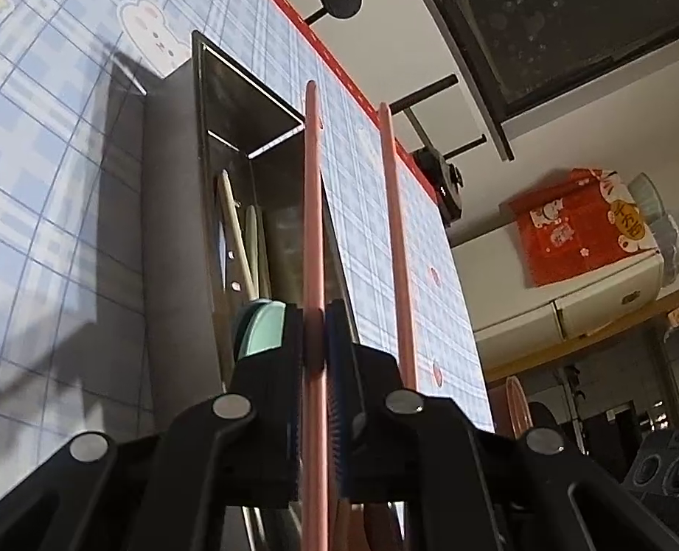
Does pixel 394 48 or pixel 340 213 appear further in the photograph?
pixel 394 48

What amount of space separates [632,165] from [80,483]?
2446 mm

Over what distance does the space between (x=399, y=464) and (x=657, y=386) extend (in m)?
4.205

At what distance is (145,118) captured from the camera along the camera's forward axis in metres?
0.188

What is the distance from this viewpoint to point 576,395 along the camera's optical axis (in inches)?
131.35

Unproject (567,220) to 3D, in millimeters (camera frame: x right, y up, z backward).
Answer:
(998, 208, -1801)

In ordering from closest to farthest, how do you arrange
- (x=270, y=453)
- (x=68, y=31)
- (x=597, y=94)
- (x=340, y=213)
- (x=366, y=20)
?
(x=270, y=453)
(x=68, y=31)
(x=340, y=213)
(x=366, y=20)
(x=597, y=94)

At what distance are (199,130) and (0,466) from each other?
13.2 cm

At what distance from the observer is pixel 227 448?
2.97 inches

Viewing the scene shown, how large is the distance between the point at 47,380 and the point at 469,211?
2.137 meters

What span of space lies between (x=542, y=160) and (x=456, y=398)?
1.706 meters

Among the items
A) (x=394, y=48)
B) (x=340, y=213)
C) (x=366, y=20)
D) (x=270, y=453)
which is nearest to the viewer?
(x=270, y=453)

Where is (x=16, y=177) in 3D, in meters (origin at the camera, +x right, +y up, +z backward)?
(-0.107, 0.029, -0.120)

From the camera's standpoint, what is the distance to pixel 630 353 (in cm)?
334.0

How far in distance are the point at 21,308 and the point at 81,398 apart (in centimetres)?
3.3

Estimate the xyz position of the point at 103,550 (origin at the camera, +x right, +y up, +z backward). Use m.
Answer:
(-0.035, -0.045, -0.054)

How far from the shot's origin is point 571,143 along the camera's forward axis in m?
1.770

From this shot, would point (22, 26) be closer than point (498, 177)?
Yes

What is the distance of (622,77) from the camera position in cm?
152.3

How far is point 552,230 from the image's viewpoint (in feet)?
5.984

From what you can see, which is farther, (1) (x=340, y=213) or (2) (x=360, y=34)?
(2) (x=360, y=34)

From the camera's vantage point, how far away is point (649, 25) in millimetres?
1367

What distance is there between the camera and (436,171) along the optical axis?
140.1 centimetres
